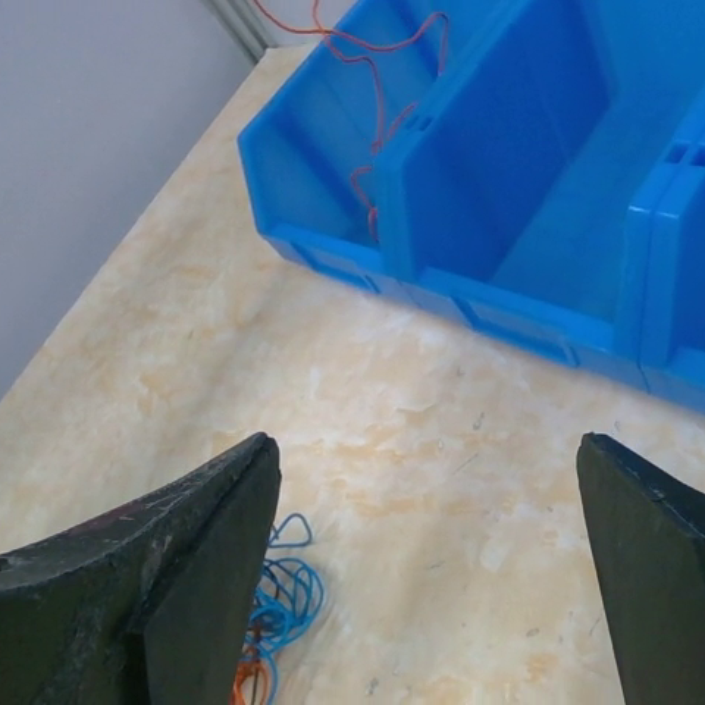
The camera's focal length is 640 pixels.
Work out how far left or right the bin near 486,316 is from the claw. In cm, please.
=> right 2.5 cm
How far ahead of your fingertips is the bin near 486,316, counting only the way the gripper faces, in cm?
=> 15.7 cm
